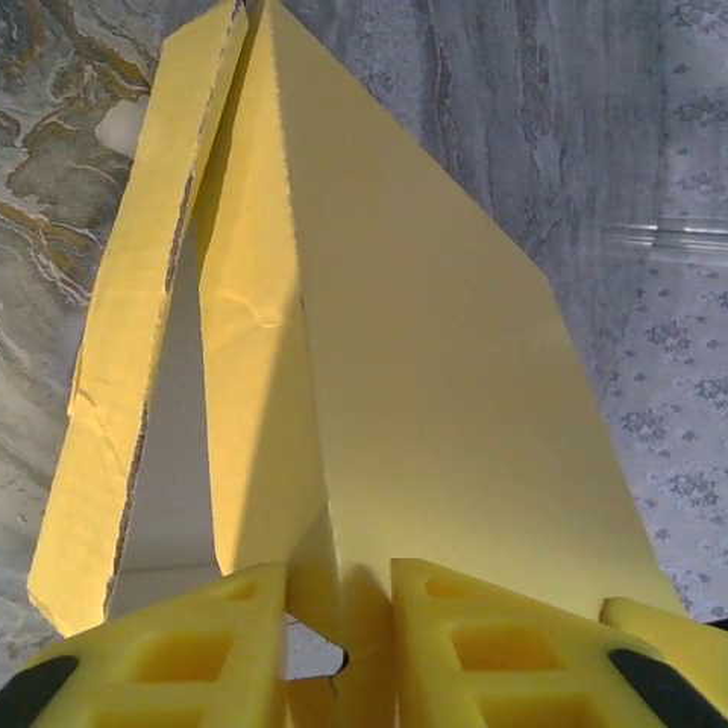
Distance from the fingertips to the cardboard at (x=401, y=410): 1.6 inches.
